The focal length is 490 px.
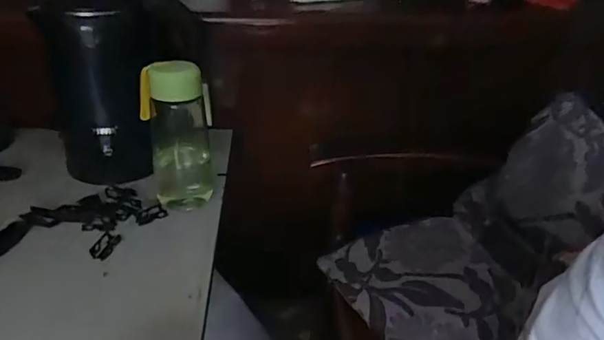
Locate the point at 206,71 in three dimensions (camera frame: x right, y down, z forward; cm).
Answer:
(-17.8, -18.3, 90.5)

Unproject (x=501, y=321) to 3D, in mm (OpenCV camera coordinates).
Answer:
(284, 215, 695)

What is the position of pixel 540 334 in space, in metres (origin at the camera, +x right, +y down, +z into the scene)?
(0.148, 0.102, 0.304)

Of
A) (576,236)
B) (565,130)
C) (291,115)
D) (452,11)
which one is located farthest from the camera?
(291,115)

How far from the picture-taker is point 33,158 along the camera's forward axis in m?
0.78

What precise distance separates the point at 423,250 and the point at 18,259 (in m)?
0.58

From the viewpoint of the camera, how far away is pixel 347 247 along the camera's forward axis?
0.84m

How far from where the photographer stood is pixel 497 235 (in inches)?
31.70

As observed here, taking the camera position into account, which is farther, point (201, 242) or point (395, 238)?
point (395, 238)

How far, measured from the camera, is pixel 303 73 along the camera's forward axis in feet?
3.14

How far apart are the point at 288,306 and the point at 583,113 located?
28.52 inches

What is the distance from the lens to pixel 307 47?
87.9cm

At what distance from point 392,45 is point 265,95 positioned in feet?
0.89

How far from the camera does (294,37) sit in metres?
0.84

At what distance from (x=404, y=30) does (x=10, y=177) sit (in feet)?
2.32

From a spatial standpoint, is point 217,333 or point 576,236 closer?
point 576,236

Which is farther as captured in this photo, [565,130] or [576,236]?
[565,130]

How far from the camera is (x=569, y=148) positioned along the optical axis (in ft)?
2.59

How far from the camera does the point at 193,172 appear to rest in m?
0.68

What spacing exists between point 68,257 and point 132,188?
146mm

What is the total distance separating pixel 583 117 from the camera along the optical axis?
0.81m

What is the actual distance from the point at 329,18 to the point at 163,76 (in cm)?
34.9

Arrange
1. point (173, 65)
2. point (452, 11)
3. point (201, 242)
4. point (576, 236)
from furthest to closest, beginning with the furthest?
point (452, 11)
point (576, 236)
point (201, 242)
point (173, 65)
